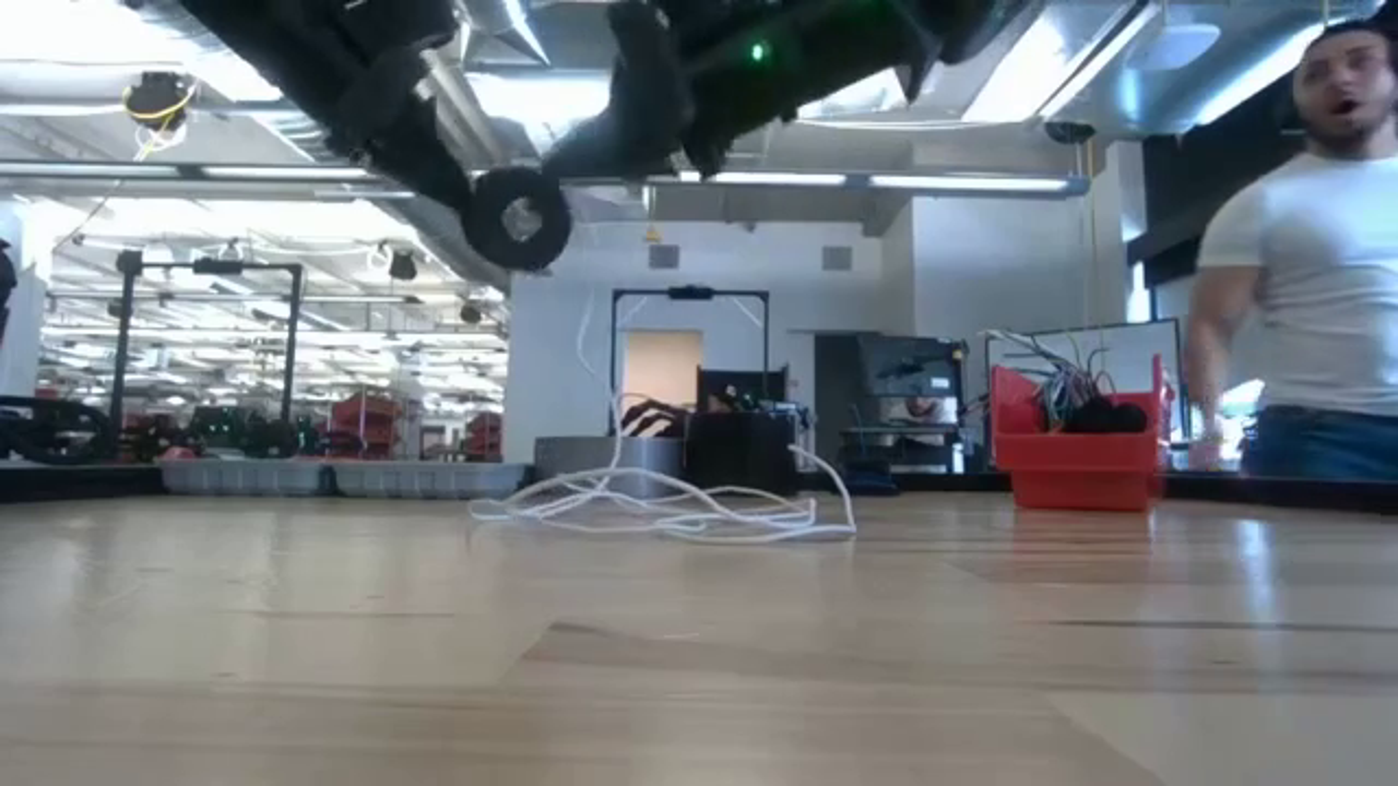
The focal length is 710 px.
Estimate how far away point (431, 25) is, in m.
0.431
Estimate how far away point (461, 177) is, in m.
0.469
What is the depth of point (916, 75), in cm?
36.6
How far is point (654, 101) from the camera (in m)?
0.314
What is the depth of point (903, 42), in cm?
36.4
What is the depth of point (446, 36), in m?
0.472
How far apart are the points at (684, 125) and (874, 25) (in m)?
0.118
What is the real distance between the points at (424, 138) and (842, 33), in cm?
26.1
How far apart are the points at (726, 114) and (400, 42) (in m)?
0.173
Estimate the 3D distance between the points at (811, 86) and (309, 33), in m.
0.283
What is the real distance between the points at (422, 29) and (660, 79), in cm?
20.6
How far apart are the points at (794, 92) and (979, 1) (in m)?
0.102
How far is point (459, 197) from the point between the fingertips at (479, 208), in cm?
1.7
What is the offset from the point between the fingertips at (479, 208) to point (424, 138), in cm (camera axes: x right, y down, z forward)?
-2.2, -3.4, -3.9
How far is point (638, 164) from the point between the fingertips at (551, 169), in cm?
6.0
